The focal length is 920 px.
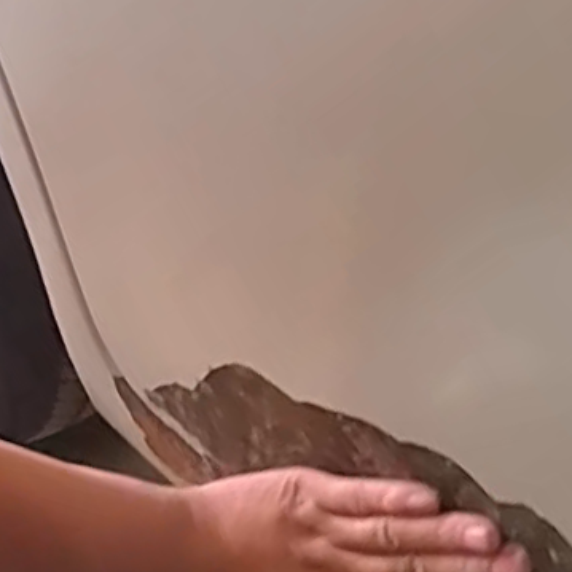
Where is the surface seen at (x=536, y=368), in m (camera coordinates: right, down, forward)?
(0.236, 0.079, 0.868)

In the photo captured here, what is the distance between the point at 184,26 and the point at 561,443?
645mm

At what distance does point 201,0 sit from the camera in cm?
107.3

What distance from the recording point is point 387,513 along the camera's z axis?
1.288 ft

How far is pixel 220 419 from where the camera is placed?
0.490 meters

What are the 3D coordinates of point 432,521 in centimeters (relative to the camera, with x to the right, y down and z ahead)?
(6.2, 9.9, 38.1)

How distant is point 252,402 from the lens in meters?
0.456

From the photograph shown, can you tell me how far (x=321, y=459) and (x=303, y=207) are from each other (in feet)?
2.524

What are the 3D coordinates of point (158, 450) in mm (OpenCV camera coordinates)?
(-82, 106, 584)

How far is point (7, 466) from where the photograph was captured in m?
0.371

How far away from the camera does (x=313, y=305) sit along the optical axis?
121.8 centimetres

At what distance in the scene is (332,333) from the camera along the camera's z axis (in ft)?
3.960

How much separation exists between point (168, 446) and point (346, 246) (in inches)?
25.08

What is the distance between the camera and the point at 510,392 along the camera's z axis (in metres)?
0.877

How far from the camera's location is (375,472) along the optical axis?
409 millimetres
